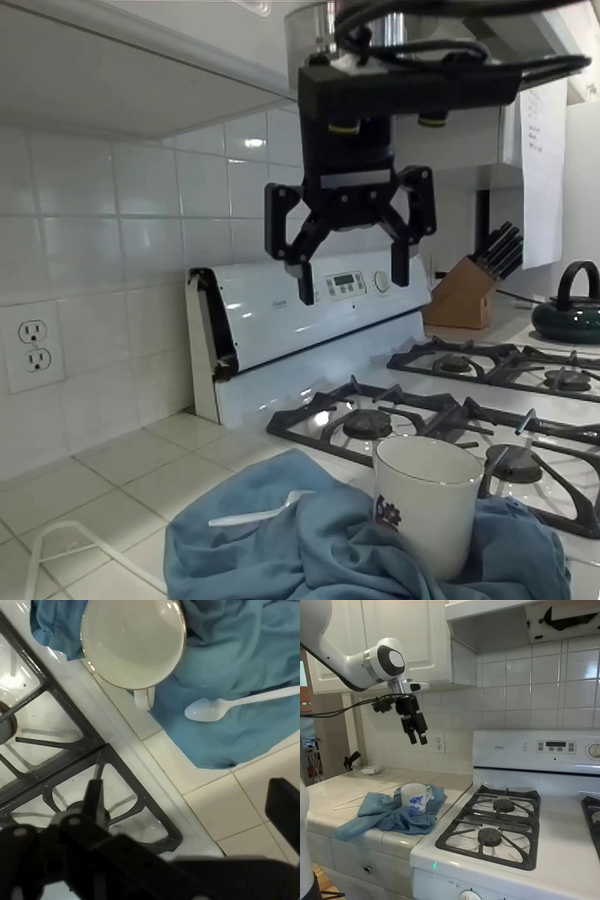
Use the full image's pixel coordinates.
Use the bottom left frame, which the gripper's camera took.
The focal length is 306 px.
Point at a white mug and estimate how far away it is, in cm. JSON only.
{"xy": [134, 641], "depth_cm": 26.7}
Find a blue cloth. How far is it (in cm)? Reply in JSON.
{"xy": [261, 662], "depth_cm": 34.7}
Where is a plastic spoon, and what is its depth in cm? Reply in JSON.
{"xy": [236, 702], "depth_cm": 36.2}
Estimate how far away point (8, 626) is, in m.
0.368
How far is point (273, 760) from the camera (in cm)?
42.6
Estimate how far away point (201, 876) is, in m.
0.088
